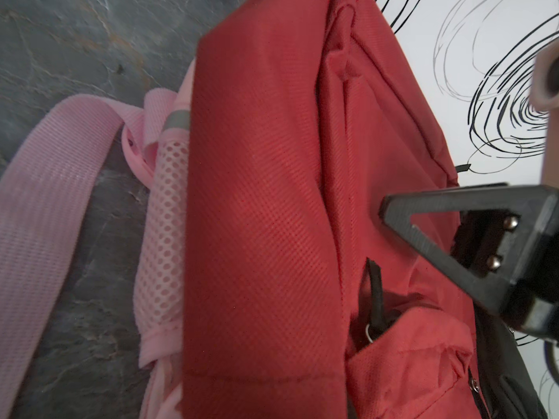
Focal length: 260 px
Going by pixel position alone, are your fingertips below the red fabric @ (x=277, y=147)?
Yes

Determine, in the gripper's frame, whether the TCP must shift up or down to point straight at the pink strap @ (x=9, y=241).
Up

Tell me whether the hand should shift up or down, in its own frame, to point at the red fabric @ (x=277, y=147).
Up

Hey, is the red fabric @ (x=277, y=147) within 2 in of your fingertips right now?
No

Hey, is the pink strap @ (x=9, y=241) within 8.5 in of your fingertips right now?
Yes

